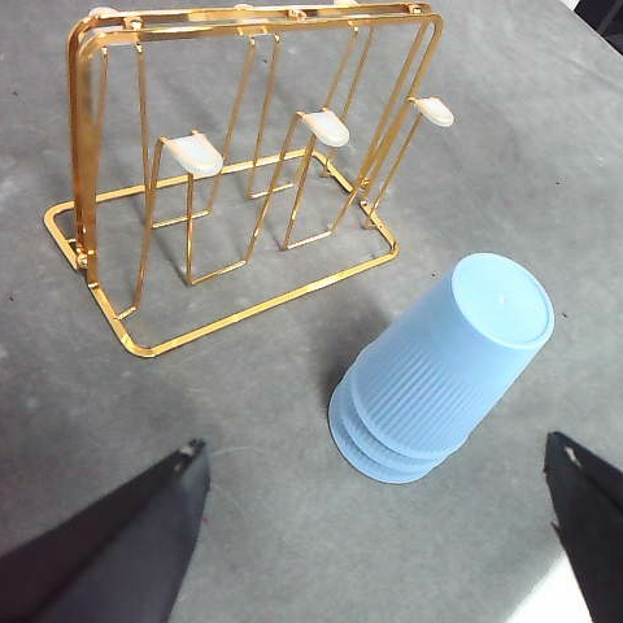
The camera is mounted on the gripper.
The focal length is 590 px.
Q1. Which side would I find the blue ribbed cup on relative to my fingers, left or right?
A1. right

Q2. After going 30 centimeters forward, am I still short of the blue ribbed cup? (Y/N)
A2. N

